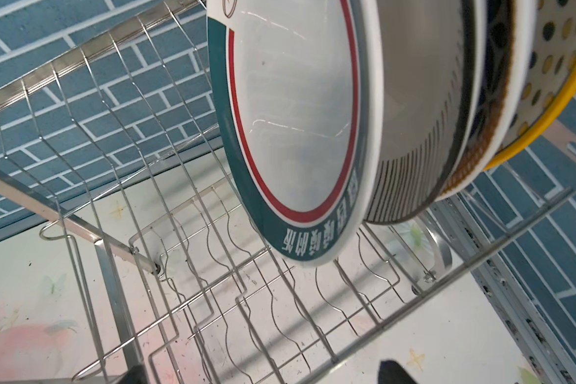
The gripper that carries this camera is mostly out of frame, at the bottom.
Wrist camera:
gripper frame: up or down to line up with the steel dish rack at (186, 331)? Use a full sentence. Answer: To aim directly at the steel dish rack at (186, 331), the end effector must shift, in its own frame, down.
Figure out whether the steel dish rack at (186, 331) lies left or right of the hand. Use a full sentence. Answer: To line up with the steel dish rack, the gripper must shift left.
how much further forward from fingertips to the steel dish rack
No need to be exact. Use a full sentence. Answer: The along-axis distance from the fingertips to the steel dish rack works out to 28 cm.
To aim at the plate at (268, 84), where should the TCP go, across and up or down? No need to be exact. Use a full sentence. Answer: In the plane normal to the approach direction, the tool must move to align with the plate at (268, 84) by 1 cm right and 5 cm up.
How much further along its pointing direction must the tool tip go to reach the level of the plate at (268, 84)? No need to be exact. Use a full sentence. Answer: The forward distance from the fingertips along the gripper's axis to the plate at (268, 84) is 15 cm.
